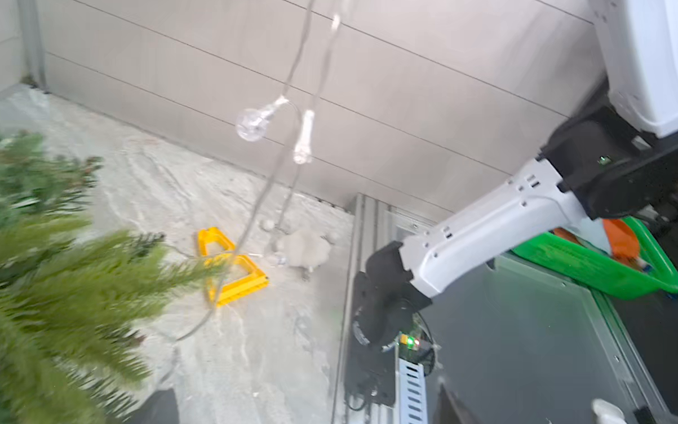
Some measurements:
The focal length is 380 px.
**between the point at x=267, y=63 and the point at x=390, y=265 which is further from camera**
The point at x=267, y=63

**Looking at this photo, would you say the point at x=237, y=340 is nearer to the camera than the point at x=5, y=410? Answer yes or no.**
No

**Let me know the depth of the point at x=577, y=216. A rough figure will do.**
41 cm

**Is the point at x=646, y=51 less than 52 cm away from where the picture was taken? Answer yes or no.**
Yes

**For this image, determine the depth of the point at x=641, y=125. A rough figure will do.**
34 cm

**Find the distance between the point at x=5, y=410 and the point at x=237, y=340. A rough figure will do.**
34 cm

